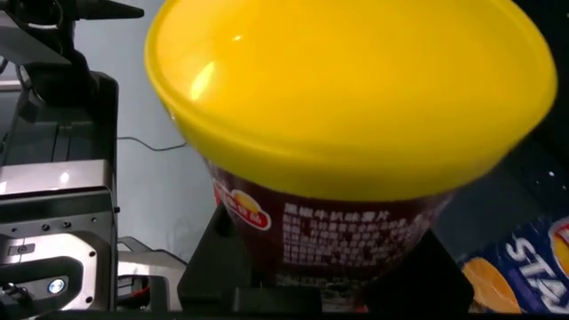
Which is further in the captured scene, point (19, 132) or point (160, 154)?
point (160, 154)

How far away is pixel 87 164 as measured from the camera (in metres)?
0.431

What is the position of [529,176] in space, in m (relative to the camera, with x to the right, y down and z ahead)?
(0.329, 0.022, 0.386)

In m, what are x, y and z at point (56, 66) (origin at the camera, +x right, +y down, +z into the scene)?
(-0.321, -0.133, 0.412)

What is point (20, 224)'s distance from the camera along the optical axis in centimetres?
39.8

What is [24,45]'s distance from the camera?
374 mm

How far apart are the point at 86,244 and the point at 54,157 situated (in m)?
0.140

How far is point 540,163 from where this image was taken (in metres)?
0.376

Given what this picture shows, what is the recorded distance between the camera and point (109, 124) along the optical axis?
47.8cm

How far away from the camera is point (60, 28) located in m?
0.372

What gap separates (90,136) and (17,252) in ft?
0.589

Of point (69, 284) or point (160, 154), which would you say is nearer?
point (69, 284)

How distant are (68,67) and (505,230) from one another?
2.038ft

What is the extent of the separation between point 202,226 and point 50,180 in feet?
2.549

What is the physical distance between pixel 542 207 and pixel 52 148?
0.682 m

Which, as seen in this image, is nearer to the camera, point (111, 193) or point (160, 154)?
point (111, 193)

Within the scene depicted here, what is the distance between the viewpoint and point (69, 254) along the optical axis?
38.2 centimetres

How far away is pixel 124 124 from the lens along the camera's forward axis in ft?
4.429

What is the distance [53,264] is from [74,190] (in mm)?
98

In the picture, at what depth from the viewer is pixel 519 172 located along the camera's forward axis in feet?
1.301

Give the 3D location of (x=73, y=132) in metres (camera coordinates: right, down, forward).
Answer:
(-0.326, -0.044, 0.452)
